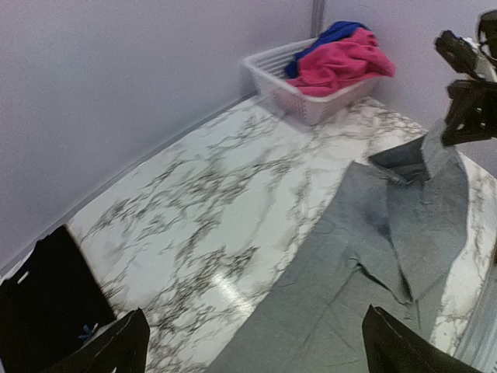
(1) Determine the lateral and vertical displacement of the end effector required to align it with the black cloth located at x=47, y=308 in the gripper's frame.
Solution: 355 millimetres left; 230 millimetres down.
(2) After going 150 millimetres forward, am I still short of the grey garment located at x=382, y=246?
Solution: Yes.
(3) What's the horizontal offset of the grey garment located at x=382, y=246 from the tool tip in this view?
Solution: 212 millimetres right.
